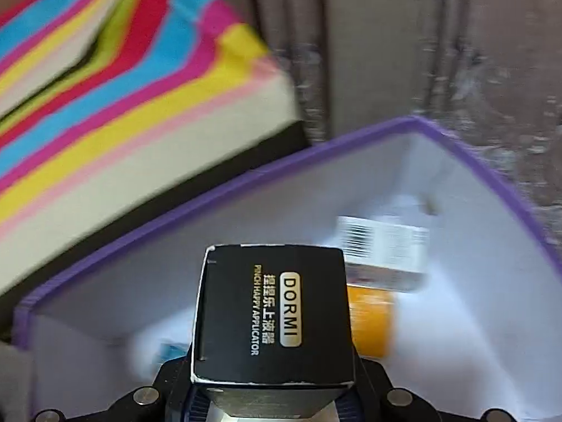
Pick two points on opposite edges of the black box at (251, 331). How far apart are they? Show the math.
Actual size ≈ 3.7 cm
Opposite edges: (194, 331), (350, 331)
Apparent size = 350 - 194 = 156 px
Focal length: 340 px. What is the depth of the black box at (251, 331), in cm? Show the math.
Depth = focal length × actual size / apparent size = 340 × 3.7 / 156 = 8.1 cm
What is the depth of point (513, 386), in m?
0.207
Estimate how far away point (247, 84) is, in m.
0.282
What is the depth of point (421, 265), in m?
0.237
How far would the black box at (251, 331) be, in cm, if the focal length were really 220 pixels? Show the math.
Depth = focal length × actual size / apparent size = 220 × 3.7 / 156 = 5.2 cm
